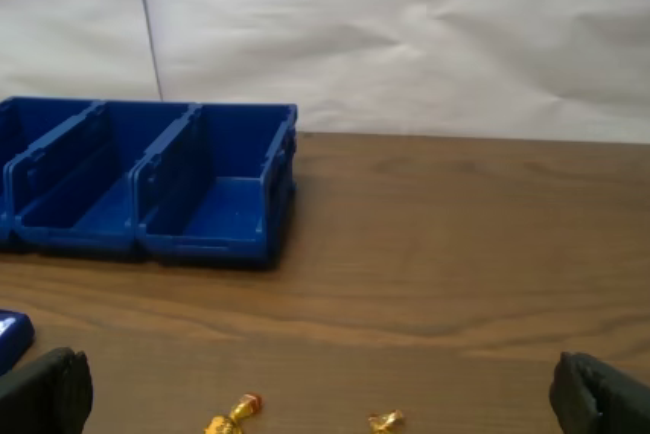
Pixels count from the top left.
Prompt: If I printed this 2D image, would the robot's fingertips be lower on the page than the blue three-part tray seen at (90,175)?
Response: Yes.

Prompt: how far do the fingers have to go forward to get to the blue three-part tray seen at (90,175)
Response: ~33.0 cm.

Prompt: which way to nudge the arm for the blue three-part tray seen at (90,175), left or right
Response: Left.

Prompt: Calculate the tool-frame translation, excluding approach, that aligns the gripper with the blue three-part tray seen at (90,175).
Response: 22.0 cm left / 12.0 cm down.

